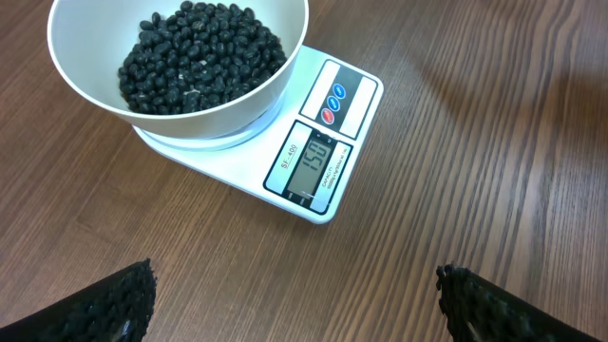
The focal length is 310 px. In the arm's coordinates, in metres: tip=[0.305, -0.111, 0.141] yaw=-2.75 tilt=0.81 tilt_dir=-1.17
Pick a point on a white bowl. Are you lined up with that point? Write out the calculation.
White bowl: at (93, 25)
Spot straight below the gripper: (303, 283)
Gap right in the image ≈ -0.158 m
Gap up in the image ≈ 0.177 m
Image right, in the arm's axes = (cos(yaw), sin(yaw)) = (cos(-2.75), sin(-2.75)) = (-0.924, -0.382)
Image up, in the arm's axes = (-sin(yaw), cos(yaw)) = (0.382, -0.924)
Move = gap right × image right + gap up × image up = -0.158 × (-0.924, -0.382) + 0.177 × (0.382, -0.924) = (0.214, -0.103) m
Goal = tip + move = (0.305, -0.111) + (0.214, -0.103) = (0.519, -0.214) m
Distance to move = √(0.214² + (-0.103)²) = 0.237 m
Lined up (within 0.02 m)? 0.237 ≥ 0.02, so no
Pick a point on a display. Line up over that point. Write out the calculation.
Display: at (311, 166)
Spot straight below the gripper: (303, 283)
Gap right in the image ≈ 0.005 m
Gap up in the image ≈ 0.092 m
Image right, in the arm's axes = (cos(yaw), sin(yaw)) = (cos(-2.75), sin(-2.75)) = (-0.924, -0.382)
Image up, in the arm's axes = (-sin(yaw), cos(yaw)) = (0.382, -0.924)
Move = gap right × image right + gap up × image up = 0.005 × (-0.924, -0.382) + 0.092 × (0.382, -0.924) = (0.031, -0.087) m
Goal = tip + move = (0.305, -0.111) + (0.031, -0.087) = (0.336, -0.198) m
Distance to move = √(0.031² + (-0.087)²) = 0.092 m
Already lined up (within 0.02 m)? 0.092 ≥ 0.02, so no
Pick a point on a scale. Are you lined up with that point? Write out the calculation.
Scale: at (286, 160)
Spot straight below the gripper: (303, 283)
Gap right in the image ≈ -0.015 m
Gap up in the image ≈ 0.096 m
Image right, in the arm's axes = (cos(yaw), sin(yaw)) = (cos(-2.75), sin(-2.75)) = (-0.924, -0.382)
Image up, in the arm's axes = (-sin(yaw), cos(yaw)) = (0.382, -0.924)
Move = gap right × image right + gap up × image up = -0.015 × (-0.924, -0.382) + 0.096 × (0.382, -0.924) = (0.051, -0.083) m
Goal = tip + move = (0.305, -0.111) + (0.051, -0.083) = (0.356, -0.194) m
Distance to move = √(0.051² + (-0.083)²) = 0.097 m
Lined up (within 0.02 m)? 0.097 ≥ 0.02, so no
